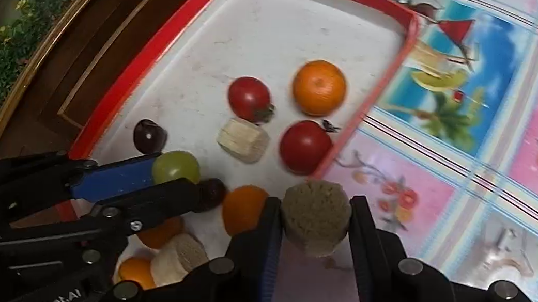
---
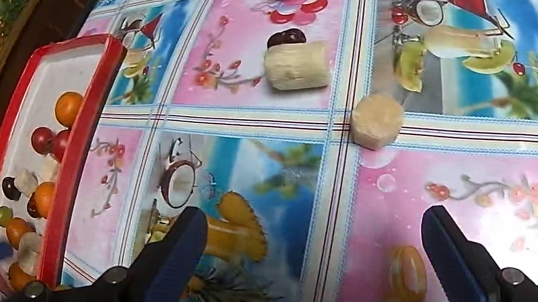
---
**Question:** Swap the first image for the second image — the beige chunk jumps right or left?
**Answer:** right

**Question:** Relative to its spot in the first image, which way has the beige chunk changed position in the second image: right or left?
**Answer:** right

